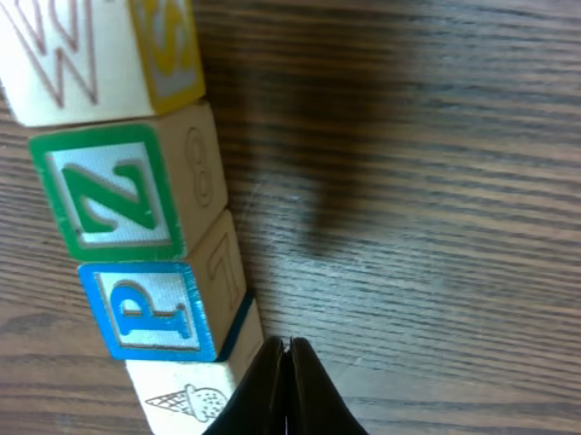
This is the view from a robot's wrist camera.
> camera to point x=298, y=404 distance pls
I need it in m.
0.064
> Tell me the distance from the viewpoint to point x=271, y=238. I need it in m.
0.115
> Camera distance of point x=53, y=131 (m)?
0.078
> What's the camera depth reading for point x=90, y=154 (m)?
0.078
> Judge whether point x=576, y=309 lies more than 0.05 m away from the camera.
Yes
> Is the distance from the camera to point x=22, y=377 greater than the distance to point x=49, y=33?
Yes
